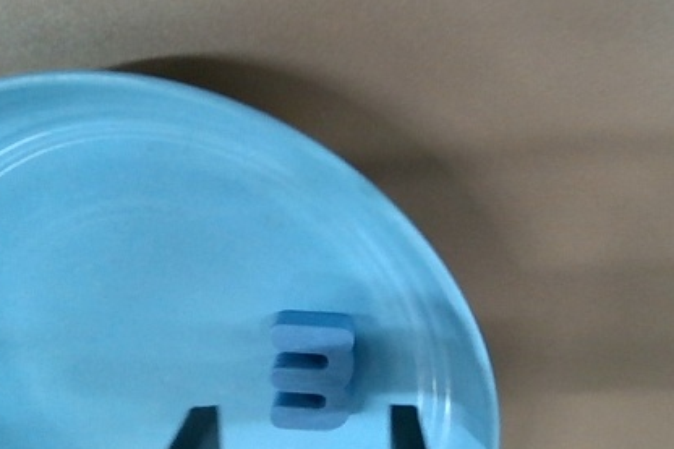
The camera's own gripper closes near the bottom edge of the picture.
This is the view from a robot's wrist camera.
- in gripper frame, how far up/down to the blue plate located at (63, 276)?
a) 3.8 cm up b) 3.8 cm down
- a)
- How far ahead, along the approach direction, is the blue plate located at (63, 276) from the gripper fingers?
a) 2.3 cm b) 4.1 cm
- a)
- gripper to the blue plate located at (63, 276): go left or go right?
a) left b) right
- a)
